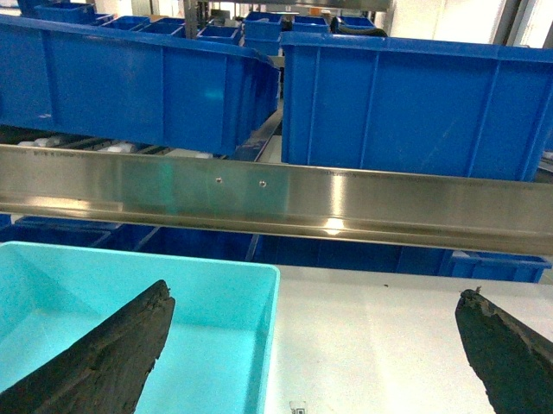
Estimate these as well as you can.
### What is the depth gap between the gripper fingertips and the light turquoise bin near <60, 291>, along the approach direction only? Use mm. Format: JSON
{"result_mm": 227}

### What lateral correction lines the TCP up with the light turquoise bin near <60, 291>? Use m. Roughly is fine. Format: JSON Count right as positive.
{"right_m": -0.28}

